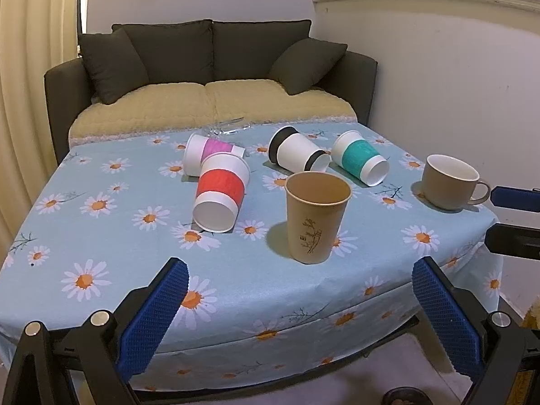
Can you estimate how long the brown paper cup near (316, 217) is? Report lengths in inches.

4.0 in

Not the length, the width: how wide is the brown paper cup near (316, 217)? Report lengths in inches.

2.2 in

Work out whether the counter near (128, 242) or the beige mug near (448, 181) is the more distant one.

The beige mug

